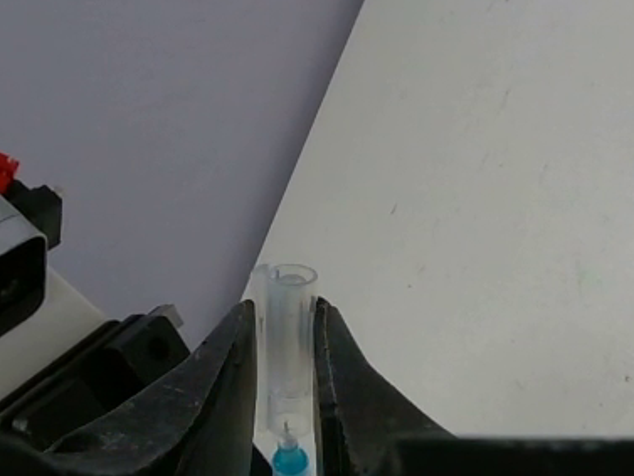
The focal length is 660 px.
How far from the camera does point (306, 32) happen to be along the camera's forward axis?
31.03 inches

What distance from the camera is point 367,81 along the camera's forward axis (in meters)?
0.722

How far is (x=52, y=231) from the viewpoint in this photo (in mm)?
206

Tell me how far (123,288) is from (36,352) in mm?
591

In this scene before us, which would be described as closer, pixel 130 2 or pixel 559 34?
pixel 559 34

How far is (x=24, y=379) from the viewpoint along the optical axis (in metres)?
0.206

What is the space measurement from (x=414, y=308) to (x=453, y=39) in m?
0.255

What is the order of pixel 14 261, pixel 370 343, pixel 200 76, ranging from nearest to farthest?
pixel 14 261 < pixel 370 343 < pixel 200 76

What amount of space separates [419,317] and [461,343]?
0.055m

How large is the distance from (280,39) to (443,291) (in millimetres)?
395

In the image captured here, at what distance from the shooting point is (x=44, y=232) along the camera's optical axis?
200 millimetres

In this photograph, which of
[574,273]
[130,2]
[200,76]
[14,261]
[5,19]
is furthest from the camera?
[200,76]

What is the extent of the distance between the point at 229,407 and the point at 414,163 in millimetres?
534

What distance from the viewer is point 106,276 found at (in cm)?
77.3

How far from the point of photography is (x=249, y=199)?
0.819 meters

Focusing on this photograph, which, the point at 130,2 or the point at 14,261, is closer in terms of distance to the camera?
the point at 14,261

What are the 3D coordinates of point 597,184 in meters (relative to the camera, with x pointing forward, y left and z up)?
(0.440, -0.186, 0.036)

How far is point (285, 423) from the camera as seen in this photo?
153 mm

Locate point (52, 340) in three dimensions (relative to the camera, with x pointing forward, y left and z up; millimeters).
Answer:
(215, 87, -34)

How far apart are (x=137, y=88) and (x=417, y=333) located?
41.4 centimetres

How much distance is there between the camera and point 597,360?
0.404 m

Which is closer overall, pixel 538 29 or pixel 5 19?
pixel 538 29

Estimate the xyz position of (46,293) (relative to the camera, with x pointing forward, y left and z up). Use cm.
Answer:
(21.8, 9.0, -1.8)
